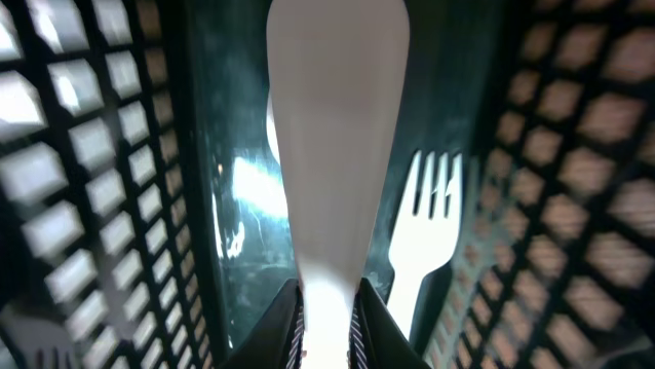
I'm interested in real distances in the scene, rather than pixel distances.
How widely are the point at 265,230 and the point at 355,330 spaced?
0.075m

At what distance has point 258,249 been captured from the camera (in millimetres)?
150

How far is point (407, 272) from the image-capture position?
0.500 ft

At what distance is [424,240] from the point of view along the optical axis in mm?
145

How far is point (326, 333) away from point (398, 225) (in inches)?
2.34

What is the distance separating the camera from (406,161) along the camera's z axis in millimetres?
131

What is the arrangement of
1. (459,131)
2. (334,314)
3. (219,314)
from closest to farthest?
(334,314) → (459,131) → (219,314)

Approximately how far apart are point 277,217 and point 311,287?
0.188 ft

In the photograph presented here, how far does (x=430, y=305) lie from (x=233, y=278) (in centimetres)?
9.6

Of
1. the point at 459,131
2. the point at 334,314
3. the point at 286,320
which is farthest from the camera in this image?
the point at 459,131

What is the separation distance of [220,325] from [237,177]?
0.085 metres

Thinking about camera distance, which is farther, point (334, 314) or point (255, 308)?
point (255, 308)

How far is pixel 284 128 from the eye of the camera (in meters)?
0.110

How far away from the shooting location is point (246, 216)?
5.62 inches

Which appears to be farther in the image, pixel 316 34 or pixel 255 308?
pixel 255 308

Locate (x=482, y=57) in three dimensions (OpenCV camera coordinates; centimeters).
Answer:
(5.3, -4.3, 11.3)

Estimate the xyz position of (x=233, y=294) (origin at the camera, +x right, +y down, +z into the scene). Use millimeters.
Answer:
(-46, 54, 163)

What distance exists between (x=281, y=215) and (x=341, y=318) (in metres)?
0.058

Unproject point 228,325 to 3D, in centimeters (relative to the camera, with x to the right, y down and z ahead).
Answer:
(-5.2, 7.3, 17.3)

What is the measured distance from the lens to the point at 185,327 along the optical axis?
0.138 metres

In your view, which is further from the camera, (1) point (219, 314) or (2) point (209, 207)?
(1) point (219, 314)

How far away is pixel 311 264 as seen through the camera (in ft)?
0.287

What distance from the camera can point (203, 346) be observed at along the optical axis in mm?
155
